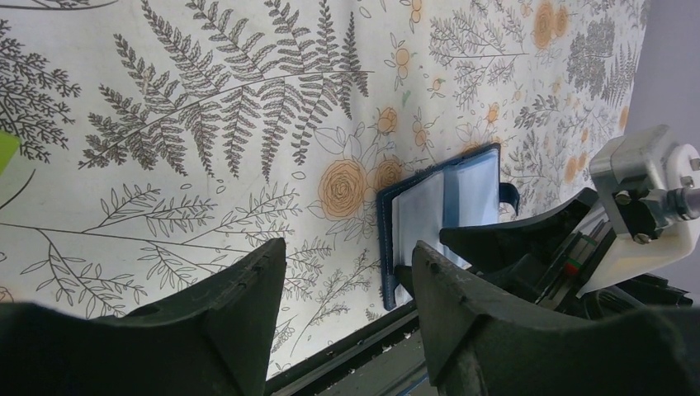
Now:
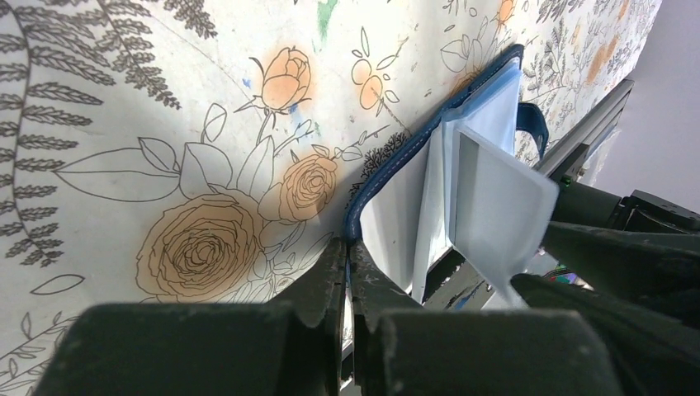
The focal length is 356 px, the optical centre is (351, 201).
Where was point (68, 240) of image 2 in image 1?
[307, 157]
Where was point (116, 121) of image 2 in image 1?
[334, 118]
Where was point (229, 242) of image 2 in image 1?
[352, 188]
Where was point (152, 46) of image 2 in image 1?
[350, 96]
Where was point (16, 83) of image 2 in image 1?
[316, 98]
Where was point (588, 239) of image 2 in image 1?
moved
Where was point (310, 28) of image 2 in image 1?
[399, 102]
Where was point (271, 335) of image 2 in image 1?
on the gripper
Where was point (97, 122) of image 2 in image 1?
[329, 116]
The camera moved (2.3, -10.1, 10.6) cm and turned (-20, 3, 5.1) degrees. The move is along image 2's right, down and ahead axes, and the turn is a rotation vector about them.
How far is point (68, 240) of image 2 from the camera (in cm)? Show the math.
Same point in image 1: (307, 157)
Lens distortion: small
Corrected for the turn = (307, 157) rotated by (20, -3, -5.1) degrees = (271, 24)
Shift in y = 24 - 240 = -216 px
Pixels from centre = 24 - 201 = -177 px
Depth = (focal length * move down - pixels from centre * move ahead) / shift = (356 * (-10.1) - (-177) * 10.6) / (-216) = (-3595.6 - (-1876.2)) / (-216) = -1719.4 / (-216) = 8.0 cm
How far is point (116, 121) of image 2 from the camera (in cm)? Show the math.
Same point in image 1: (334, 118)
Lens distortion: small
Corrected for the turn = (334, 118) rotated by (20, -3, -5.1) degrees = (296, -29)
Shift in x = 296 - 116 = 180 px
Pixels from centre = 296 - 351 = -55 px
Depth = (focal length * move right - pixels from centre * move ahead) / shift = (356 * 2.3 - (-55) * 10.6) / 180 = (818.8 - (-583)) / 180 = 1401.8 / 180 = 7.8 cm
